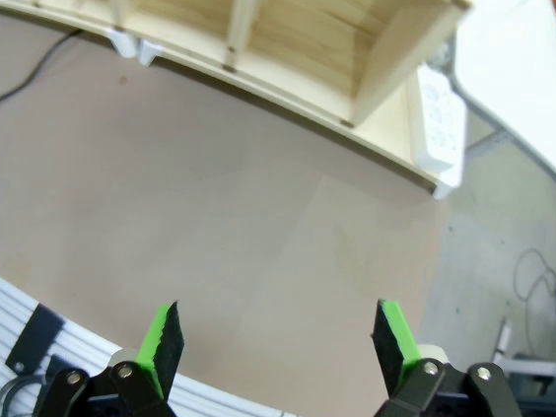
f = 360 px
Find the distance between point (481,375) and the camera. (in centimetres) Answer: Depth: 8 centimetres.
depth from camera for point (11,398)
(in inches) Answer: 18 inches or so.
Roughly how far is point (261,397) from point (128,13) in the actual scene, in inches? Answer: ~23 inches
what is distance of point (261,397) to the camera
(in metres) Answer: It's roughly 0.45 metres from the lens.
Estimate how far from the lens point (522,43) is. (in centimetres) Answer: Estimated at 89 centimetres.
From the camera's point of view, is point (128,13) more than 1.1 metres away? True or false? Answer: false
